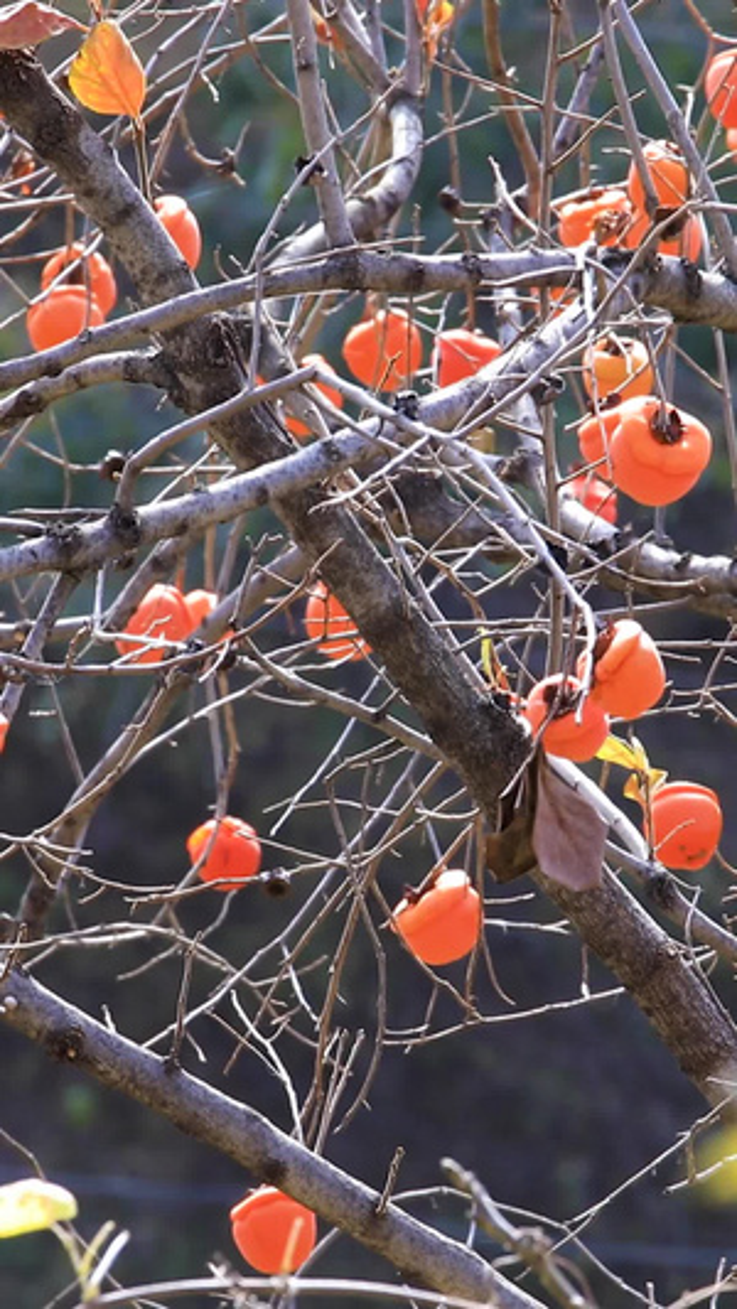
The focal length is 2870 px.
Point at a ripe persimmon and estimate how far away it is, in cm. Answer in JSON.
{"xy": [657, 450], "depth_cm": 180.4}
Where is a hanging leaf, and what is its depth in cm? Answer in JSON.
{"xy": [568, 833], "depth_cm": 150.8}
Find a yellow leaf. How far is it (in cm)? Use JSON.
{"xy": [109, 72], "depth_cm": 175.3}
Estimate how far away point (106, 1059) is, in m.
1.874
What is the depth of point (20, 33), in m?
1.655
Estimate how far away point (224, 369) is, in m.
1.834
